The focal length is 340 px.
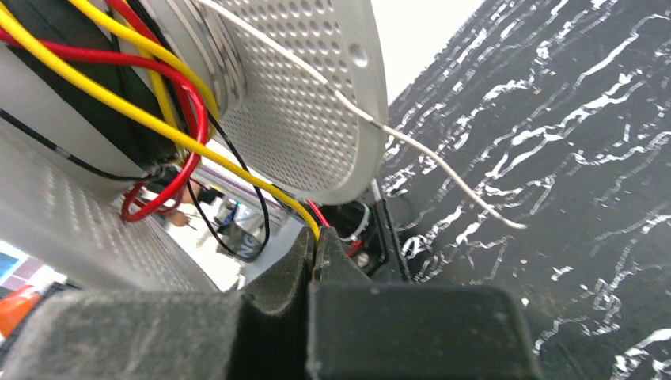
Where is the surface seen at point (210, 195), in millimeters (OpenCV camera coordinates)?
(-540, 10, 1467)

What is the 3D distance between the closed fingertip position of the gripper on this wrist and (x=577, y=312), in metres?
0.206

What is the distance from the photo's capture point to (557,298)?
0.251 metres

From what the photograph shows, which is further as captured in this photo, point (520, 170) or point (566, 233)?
point (520, 170)

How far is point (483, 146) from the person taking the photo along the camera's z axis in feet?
1.330

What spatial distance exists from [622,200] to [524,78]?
0.215 m

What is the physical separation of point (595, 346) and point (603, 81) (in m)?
0.241

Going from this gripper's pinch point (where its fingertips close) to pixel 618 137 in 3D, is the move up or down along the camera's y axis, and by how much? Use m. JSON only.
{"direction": "up", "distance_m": 0.064}

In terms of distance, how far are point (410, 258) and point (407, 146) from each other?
0.694ft

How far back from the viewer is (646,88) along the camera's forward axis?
28.1cm

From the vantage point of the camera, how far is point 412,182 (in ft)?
1.596

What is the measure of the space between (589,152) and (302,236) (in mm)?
288

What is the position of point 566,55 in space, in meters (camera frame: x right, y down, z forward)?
(0.253, -0.152, 0.373)

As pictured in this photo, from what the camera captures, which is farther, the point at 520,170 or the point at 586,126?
the point at 520,170

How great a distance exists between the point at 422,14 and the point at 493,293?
723 millimetres

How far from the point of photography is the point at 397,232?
454 mm

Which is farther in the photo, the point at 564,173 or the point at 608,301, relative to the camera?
the point at 564,173

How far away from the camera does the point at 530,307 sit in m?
0.264

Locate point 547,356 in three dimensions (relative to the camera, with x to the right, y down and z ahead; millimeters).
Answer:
(148, 113, 236)

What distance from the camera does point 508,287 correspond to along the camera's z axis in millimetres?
286

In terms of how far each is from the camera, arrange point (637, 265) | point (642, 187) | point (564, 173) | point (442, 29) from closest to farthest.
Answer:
point (637, 265)
point (642, 187)
point (564, 173)
point (442, 29)

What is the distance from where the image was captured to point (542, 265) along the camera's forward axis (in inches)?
10.77

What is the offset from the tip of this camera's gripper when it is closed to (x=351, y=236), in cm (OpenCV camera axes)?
(3.1, 4.5, 35.6)

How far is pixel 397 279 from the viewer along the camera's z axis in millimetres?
410

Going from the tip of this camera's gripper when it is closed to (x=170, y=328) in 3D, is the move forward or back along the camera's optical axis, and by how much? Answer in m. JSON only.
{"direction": "back", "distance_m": 0.118}

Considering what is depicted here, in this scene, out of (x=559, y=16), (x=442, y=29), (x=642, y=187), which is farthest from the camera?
(x=442, y=29)

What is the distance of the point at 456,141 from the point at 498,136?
0.219 feet
